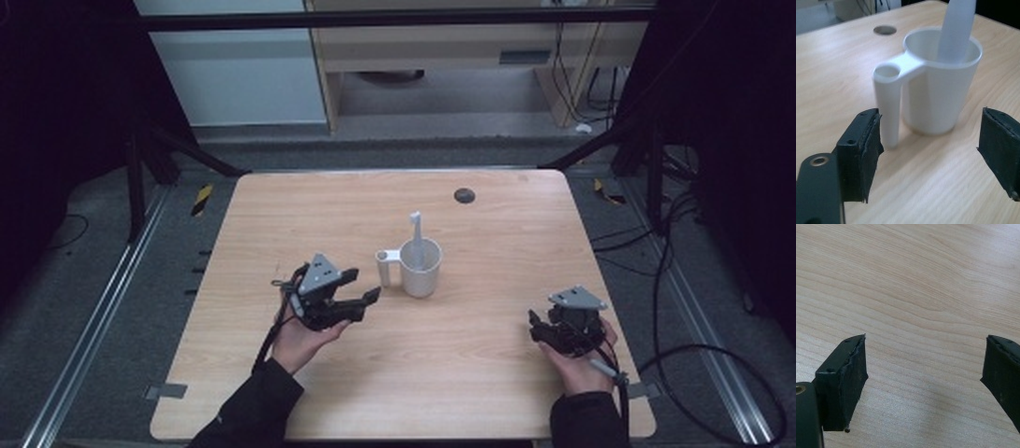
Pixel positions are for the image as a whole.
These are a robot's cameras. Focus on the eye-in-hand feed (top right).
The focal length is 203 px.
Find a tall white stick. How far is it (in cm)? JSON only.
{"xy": [956, 30], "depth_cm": 17.2}
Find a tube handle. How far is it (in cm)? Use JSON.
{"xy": [889, 104], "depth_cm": 17.3}
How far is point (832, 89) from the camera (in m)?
0.287
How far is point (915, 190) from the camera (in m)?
0.192
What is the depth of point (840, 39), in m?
0.390
